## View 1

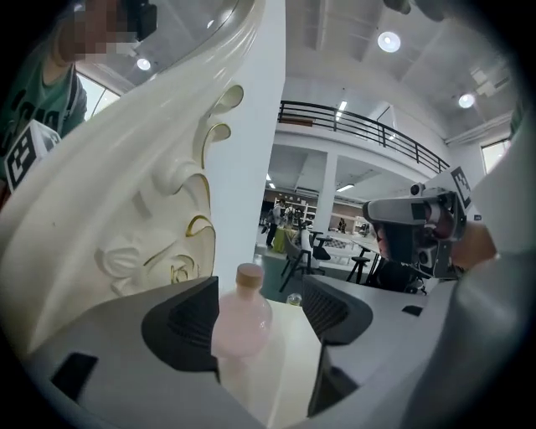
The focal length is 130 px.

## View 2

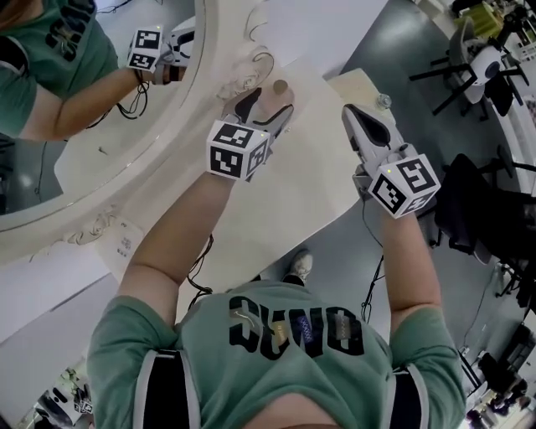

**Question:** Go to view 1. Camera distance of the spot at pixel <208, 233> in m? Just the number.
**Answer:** 0.15

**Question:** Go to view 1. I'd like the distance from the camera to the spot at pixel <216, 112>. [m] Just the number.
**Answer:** 0.12

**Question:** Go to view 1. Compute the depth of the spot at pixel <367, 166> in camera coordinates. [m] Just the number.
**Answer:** 2.27

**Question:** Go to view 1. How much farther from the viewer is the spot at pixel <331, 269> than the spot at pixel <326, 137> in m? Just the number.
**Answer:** 0.45

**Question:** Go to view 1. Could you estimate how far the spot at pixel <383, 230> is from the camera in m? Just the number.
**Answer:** 0.14

